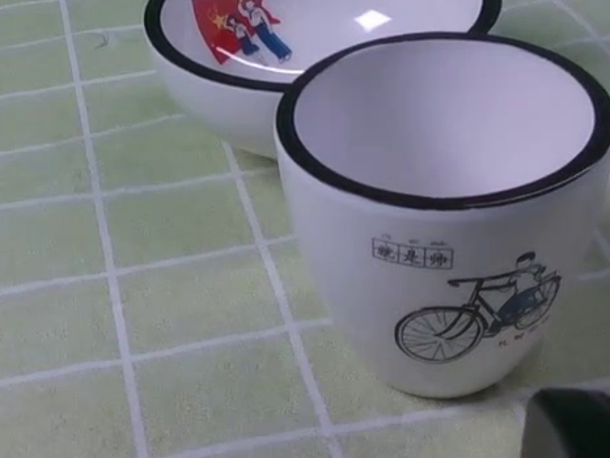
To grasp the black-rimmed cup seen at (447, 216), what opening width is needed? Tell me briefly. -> I'd put it at 6.9 centimetres.
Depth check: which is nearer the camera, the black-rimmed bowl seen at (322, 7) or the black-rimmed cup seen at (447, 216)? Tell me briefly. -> Going with the black-rimmed cup.
